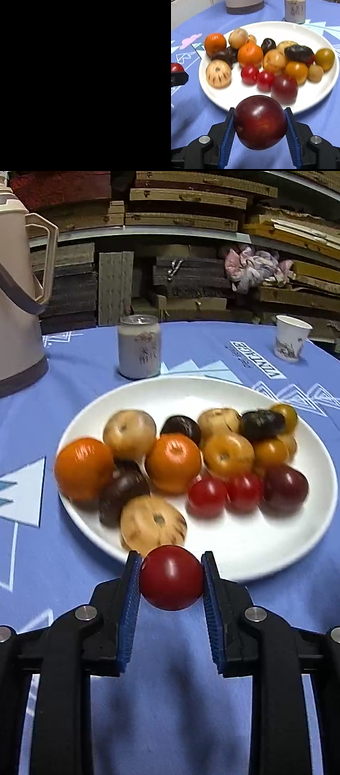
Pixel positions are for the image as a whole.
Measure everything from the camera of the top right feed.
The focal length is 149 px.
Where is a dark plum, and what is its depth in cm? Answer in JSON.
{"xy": [261, 122], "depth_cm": 9.2}
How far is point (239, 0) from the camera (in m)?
0.488
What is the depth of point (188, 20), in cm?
53.6
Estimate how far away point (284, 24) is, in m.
0.342
